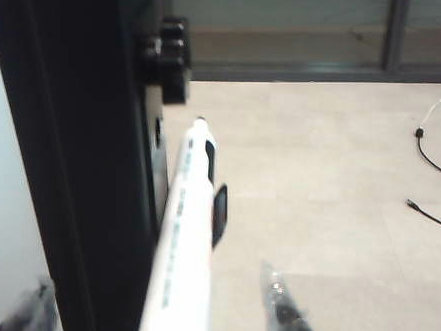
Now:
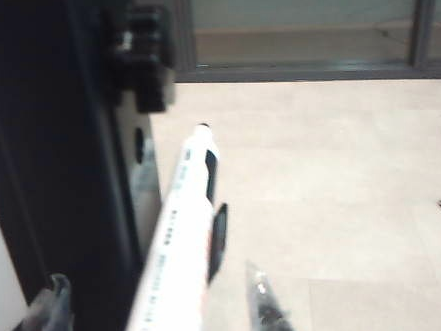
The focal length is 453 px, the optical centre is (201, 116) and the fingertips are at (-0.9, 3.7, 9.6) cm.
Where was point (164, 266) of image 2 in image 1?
[179, 233]
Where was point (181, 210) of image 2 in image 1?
[188, 189]
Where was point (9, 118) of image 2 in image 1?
[61, 104]
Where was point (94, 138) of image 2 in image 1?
[129, 123]
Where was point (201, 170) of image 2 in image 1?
[202, 157]
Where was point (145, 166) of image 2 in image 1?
[158, 152]
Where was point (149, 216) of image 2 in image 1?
[161, 194]
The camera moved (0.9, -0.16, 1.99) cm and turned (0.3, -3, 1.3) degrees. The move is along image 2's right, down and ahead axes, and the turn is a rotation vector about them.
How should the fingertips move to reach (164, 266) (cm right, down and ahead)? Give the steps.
Match in image 1: (179, 233)
Lens distortion: small
Without the rotation = (179, 233) rotated by (-0.3, 3, -1.3) degrees = (205, 236)
Disparity in x = 205 - 164 = 41 px
Pixels from centre = 205 - 201 = 4 px
Depth = (focal length * move right - pixels from centre * move ahead) / disparity = (453 * 0.9 - 4 * 1.99) / 41 = (407.7 - 7.96) / 41 = 399.74 / 41 = 9.7 cm
Right of the camera = (x - centre x) * depth / focal length = (164 - 201) * 9.7 / 453 = -0.8 cm
Down from the camera = (y - centre y) * depth / focal length = (266 - 116) * 9.7 / 453 = 3.2 cm
From the fingertips = (right, down, depth) - fingertips = (-0.8, 3.2, 9.7) - (-0.9, 3.7, 9.6) = (0.1, -0.5, 0.1) cm
Would the fingertips close on that exact spot? yes
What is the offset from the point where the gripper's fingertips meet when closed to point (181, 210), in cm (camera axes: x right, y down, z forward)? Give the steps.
Match in image 1: (188, 189)
Lens distortion: small
Without the rotation = (188, 189) rotated by (-0.3, 3, -1.3) degrees = (213, 191)
Disparity in x = 213 - 181 = 32 px
Pixels from centre = 213 - 201 = 12 px
Depth = (focal length * move right - pixels from centre * move ahead) / disparity = (453 * 0.9 - 12 * 1.99) / 32 = (407.7 - 23.88) / 32 = 383.82 / 32 = 12.0 cm
Right of the camera = (x - centre x) * depth / focal length = (181 - 201) * 12.0 / 453 = -0.5 cm
Down from the camera = (y - centre y) * depth / focal length = (210 - 116) * 12.0 / 453 = 2.5 cm
From the fingertips = (right, down, depth) - fingertips = (-0.5, 2.5, 12.0) - (-0.9, 3.7, 9.6) = (0.4, -1.2, 2.4) cm
Would the fingertips close on that exact spot? no
